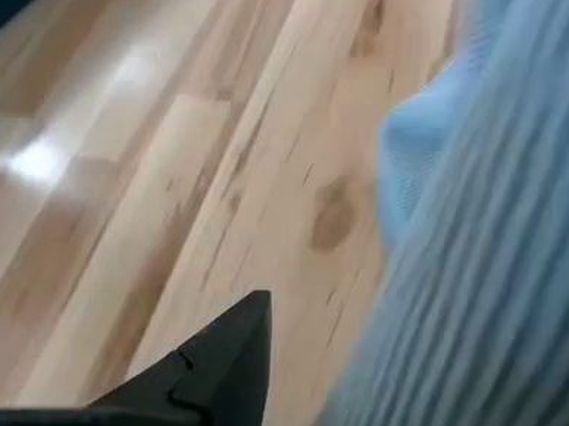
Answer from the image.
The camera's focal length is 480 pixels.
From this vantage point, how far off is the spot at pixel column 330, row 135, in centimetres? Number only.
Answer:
23.9
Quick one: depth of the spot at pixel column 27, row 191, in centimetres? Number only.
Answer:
26.5
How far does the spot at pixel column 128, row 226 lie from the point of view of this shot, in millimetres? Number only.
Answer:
238
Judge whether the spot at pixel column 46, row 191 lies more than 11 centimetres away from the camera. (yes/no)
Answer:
yes
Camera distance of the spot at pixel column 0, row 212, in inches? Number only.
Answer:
10.3
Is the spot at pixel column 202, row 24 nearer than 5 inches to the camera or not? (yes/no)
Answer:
no
